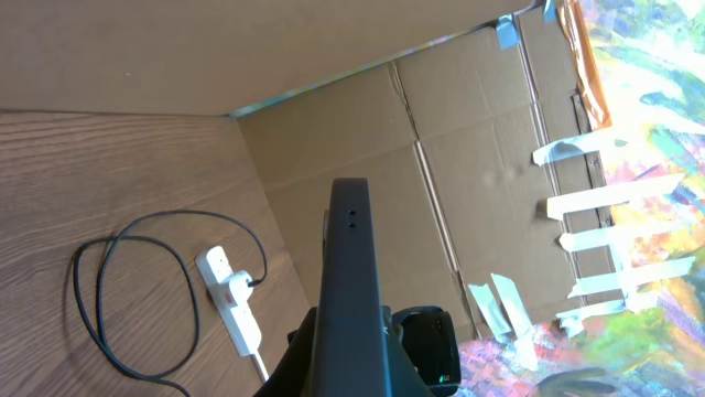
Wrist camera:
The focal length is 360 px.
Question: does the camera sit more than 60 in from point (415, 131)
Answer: no

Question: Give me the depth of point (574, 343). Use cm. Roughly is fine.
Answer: 101 cm

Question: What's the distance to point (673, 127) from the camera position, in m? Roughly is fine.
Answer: 0.85 m

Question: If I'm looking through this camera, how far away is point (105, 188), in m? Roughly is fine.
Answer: 0.48 m

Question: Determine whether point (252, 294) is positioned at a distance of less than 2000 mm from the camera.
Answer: yes

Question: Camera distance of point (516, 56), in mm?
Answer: 854 mm

